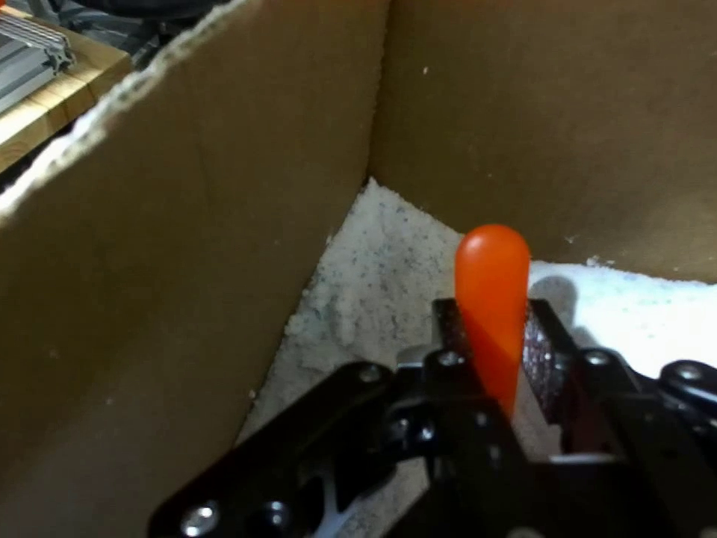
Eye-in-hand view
Looking at this photo, what's the depth of the point at [138, 381]? I need it in centimetres. Format: JSON
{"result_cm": 10.8}
distance from camera to the point at [322, 153]? I need it in centimetres. Format: JSON
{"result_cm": 16.0}
Tell me the distance from the viewpoint to the point at [38, 276]. I need it in centimetres. Format: JSON
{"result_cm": 7.6}
So how far away from us is the point at [364, 309] in this picture? I need it in centimetres. Format: JSON
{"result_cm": 19.7}
How far back from the lens is the point at [36, 509]? I need it in centimetres. Format: JSON
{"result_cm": 9.2}
Which has the larger depth value, the point at [709, 388] or the point at [313, 273]? Format: JSON
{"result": "point at [313, 273]"}
